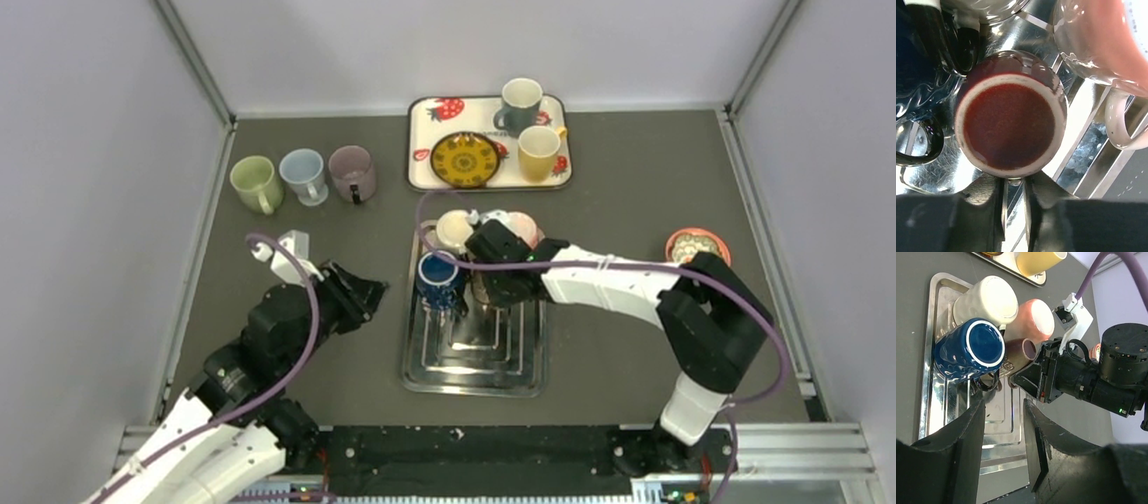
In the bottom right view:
Comparing distances from the fingertips to the blue mug seen at x=970, y=348 and to the brown mug seen at x=1018, y=352, the shorter one belongs to the blue mug.
From the end effector fingertips to the cream mug seen at x=986, y=301 it is 21.4 cm.
